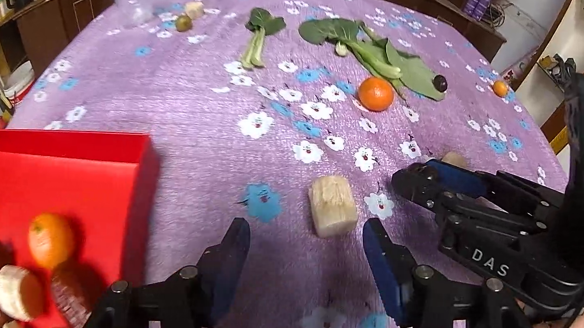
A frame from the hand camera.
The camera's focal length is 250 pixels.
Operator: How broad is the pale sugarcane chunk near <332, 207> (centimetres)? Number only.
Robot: 2.6
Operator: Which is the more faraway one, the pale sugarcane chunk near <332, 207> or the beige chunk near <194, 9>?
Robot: beige chunk
